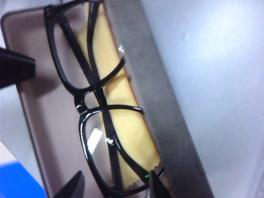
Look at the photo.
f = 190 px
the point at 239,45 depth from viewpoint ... 12.1 cm
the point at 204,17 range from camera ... 12.8 cm
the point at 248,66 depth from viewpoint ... 12.0 cm
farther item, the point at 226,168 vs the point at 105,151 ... The point at 105,151
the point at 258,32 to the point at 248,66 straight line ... 2.2 cm
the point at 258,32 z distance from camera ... 11.8 cm
